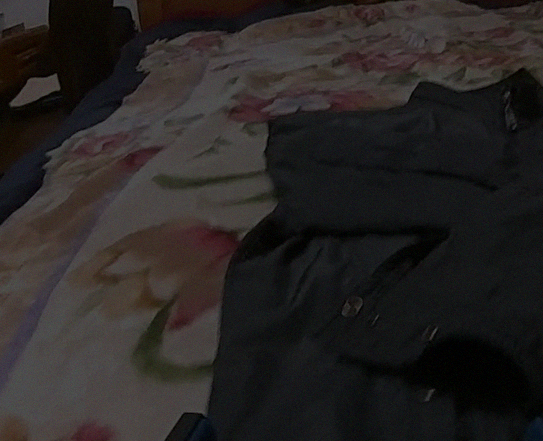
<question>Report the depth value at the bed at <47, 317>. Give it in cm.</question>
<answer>35.7</answer>
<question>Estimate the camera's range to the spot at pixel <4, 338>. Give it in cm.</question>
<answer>34.9</answer>
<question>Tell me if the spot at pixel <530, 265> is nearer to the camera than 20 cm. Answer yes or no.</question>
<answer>no</answer>
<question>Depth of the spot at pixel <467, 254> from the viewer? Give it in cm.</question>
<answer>28.2</answer>
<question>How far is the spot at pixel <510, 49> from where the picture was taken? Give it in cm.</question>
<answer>92.3</answer>
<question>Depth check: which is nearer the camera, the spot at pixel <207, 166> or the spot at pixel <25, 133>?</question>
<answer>spot at pixel <207, 166></answer>
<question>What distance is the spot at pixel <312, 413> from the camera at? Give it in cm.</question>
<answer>21.7</answer>
